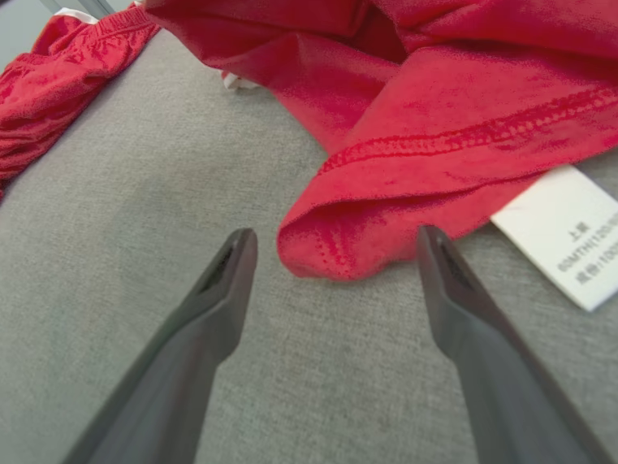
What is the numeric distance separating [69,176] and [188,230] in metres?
0.147

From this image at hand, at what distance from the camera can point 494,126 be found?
0.109 metres

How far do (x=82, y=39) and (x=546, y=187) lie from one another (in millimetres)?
388

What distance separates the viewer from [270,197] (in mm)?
168

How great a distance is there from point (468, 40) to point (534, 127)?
3.5 cm

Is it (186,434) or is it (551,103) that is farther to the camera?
(551,103)

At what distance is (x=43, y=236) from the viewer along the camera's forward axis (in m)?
0.255

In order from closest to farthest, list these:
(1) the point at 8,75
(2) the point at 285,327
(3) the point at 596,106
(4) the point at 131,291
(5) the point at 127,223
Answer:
(3) the point at 596,106
(2) the point at 285,327
(4) the point at 131,291
(5) the point at 127,223
(1) the point at 8,75

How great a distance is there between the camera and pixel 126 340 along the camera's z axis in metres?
0.175

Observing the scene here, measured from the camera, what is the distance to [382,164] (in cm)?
11.3

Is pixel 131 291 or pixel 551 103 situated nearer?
pixel 551 103

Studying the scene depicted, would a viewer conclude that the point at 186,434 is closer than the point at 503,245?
Yes

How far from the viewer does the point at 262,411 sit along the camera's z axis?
131 millimetres

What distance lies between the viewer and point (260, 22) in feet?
0.500

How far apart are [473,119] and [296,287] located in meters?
0.079

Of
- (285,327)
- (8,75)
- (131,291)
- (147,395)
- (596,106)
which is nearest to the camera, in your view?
(147,395)

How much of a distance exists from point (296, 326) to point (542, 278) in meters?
0.076

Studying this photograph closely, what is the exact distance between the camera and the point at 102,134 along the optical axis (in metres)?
0.282

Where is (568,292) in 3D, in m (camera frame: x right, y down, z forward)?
(0.066, 0.015, 0.100)

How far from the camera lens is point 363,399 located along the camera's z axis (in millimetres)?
117

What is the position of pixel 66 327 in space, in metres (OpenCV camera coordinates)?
(-0.120, 0.047, 0.203)

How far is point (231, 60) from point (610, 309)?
158mm

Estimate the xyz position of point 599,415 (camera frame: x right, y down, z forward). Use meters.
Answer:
(0.066, 0.042, 0.089)
